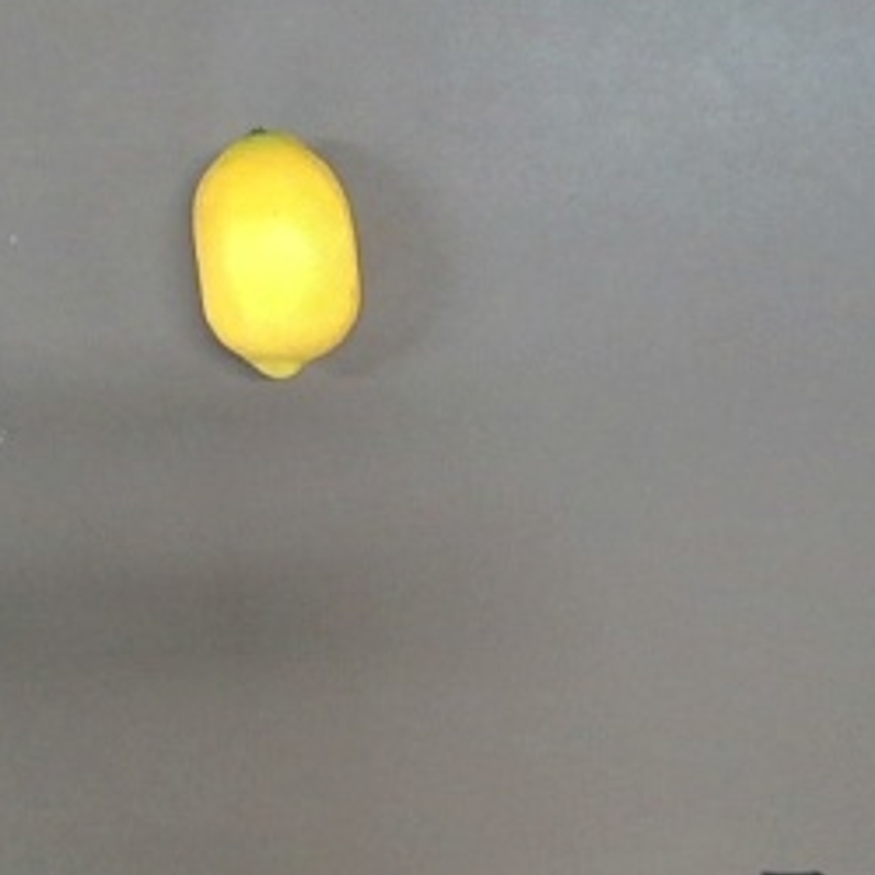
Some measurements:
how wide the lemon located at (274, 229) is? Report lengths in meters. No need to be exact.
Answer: approx. 0.06m
